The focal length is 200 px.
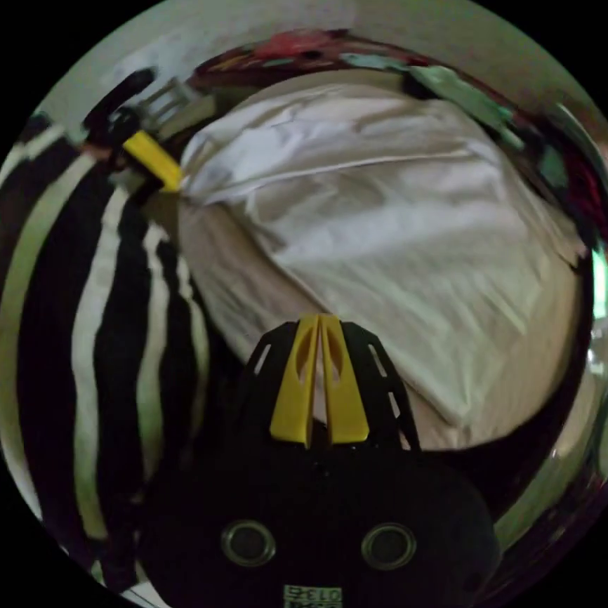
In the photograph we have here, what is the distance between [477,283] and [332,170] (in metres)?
0.250

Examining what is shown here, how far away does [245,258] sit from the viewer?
246 millimetres

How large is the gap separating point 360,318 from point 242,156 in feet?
0.925

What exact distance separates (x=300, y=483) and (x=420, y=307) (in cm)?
21.1

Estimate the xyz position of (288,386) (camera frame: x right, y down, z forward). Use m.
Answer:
(-0.007, 0.032, 0.073)

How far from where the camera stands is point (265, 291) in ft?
0.765

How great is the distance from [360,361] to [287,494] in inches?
2.34

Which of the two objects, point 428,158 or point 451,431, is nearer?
point 451,431

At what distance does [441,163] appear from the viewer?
230 mm

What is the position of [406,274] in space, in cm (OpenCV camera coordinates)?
(11.6, -3.6, 20.7)

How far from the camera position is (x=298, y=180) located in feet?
0.838

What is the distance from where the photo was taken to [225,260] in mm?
251

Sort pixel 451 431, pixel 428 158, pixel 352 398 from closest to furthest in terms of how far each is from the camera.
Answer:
pixel 352 398 → pixel 451 431 → pixel 428 158

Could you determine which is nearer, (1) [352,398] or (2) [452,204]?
(1) [352,398]

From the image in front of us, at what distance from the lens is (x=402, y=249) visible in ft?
0.700

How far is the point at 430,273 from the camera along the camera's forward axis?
0.666 feet

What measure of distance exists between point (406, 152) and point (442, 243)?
0.173 metres

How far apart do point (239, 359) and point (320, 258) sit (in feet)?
0.497

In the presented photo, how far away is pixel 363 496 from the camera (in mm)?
33

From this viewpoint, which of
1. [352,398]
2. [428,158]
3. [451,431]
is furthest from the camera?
[428,158]

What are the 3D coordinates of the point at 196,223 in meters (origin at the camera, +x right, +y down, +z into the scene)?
(-0.166, -0.126, 0.273)

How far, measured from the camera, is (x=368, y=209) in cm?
22.8
